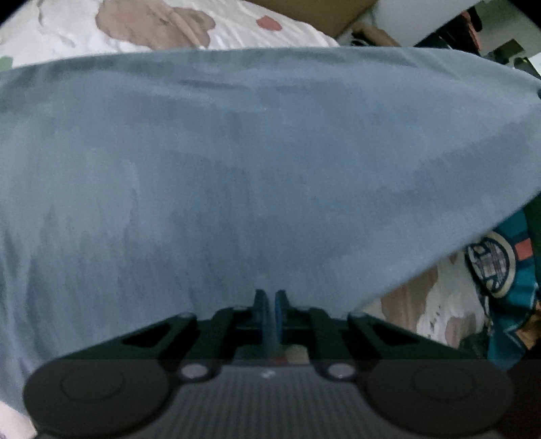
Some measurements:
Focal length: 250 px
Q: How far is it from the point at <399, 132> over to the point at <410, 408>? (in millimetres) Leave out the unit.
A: 247
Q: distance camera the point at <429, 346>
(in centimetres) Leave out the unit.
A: 6.4
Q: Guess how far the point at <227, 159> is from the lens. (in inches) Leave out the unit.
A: 7.5
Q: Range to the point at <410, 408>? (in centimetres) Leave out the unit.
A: 4.0
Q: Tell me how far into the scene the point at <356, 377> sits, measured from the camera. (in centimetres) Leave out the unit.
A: 5.2
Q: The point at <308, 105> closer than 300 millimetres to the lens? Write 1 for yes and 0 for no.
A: 1
